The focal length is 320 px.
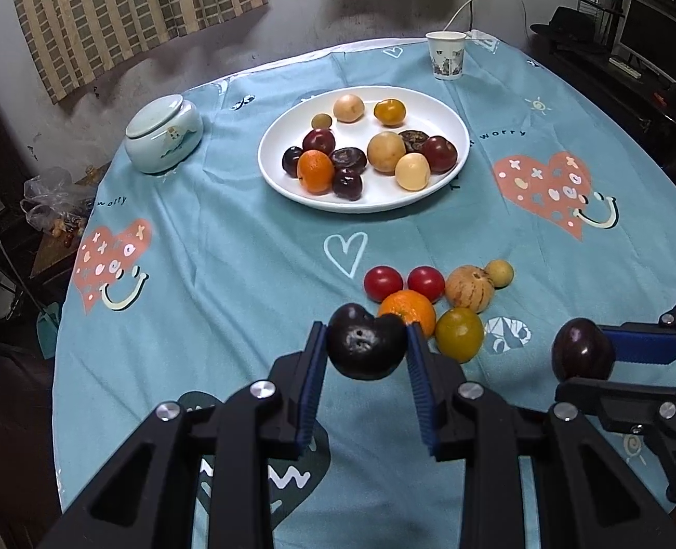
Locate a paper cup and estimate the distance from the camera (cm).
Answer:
[446, 54], 42.0 cm

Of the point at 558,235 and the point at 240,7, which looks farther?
the point at 240,7

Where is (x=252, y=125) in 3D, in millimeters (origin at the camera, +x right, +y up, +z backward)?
(-137, 227, -447)

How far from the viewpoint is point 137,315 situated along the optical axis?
0.296 m

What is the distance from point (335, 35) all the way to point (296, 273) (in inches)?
41.04

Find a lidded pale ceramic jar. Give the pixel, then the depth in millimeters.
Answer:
(164,134), 382 millimeters

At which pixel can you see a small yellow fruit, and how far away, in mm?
(499, 272), 249 mm

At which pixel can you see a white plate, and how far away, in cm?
[282,174], 36.0 cm

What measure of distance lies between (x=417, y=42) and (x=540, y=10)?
94.9 cm

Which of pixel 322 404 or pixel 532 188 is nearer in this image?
pixel 322 404

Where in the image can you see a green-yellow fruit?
(460,333)

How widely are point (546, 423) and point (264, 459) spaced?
69 mm

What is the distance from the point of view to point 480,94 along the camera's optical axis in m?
0.421

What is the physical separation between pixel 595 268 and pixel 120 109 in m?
1.444

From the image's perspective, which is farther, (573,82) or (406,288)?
(573,82)

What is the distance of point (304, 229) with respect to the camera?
324 millimetres

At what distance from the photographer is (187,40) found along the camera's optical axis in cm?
79.0

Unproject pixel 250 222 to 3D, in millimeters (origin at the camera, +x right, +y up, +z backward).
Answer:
(-96, 56, -338)

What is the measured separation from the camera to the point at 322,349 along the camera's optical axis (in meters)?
0.112

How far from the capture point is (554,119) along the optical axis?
363mm

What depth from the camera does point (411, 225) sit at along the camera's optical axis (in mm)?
305

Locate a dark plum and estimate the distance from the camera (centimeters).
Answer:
(364, 348), 11.3 centimeters

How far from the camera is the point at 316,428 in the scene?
8.46 inches
